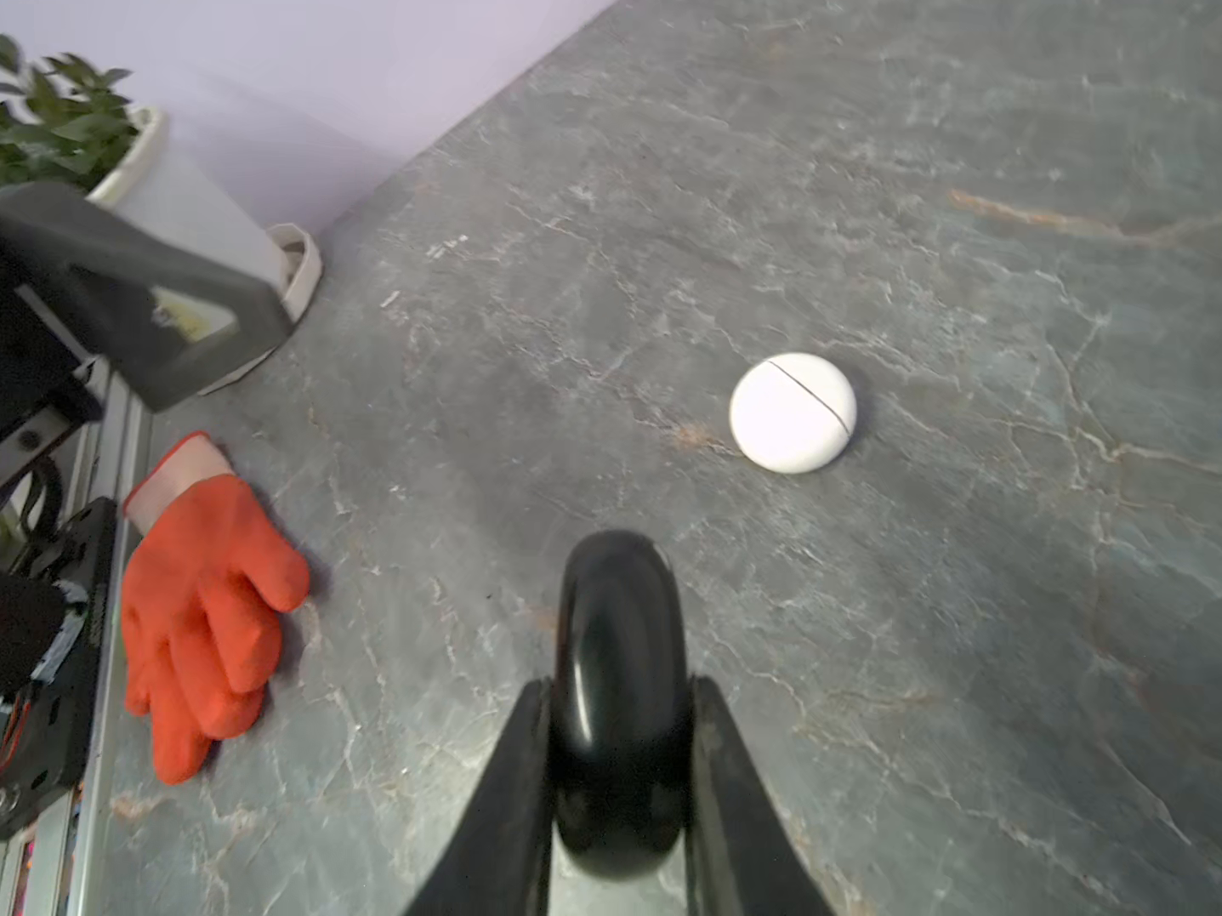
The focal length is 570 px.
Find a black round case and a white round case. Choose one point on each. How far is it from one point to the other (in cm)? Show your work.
Black round case: pixel (615, 602), depth ~ 8.7 cm
White round case: pixel (793, 412), depth ~ 23.0 cm
Gap in the image plane ~ 7.5 cm
Depth gap = 23.0 - 8.7 = 14.3 cm
Distance = sqrt(gap in the image plane**2 + depth gap**2) = sqrt(7.5**2 + 14.3**2) = 16.1 cm
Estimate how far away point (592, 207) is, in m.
0.389
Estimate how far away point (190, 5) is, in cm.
45.0
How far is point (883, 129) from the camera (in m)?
0.319
